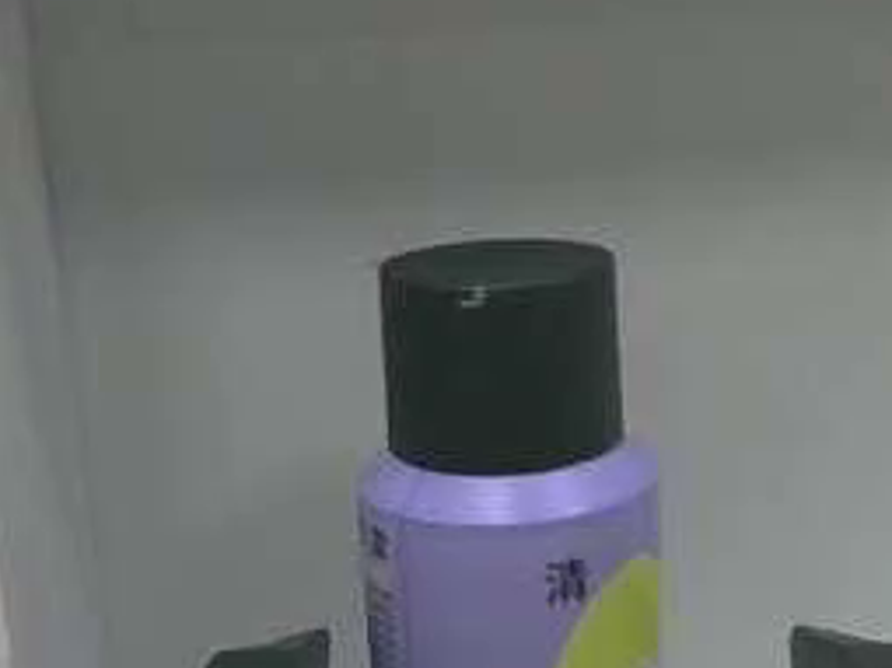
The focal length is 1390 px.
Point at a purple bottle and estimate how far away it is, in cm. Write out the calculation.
Pixel: (508, 508)
Edge pixels: (360, 517), (654, 509)
Span in the image = sqrt((654 - 360)^2 + (517 - 509)^2) = 294 px
True span ≈ 4.1 cm
Distance = focal length * true span / span in the image = 1390 * 4.1 / 294 = 19.4 cm
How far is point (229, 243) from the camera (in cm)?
25.6
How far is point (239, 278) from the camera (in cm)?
25.7
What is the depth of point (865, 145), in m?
0.276
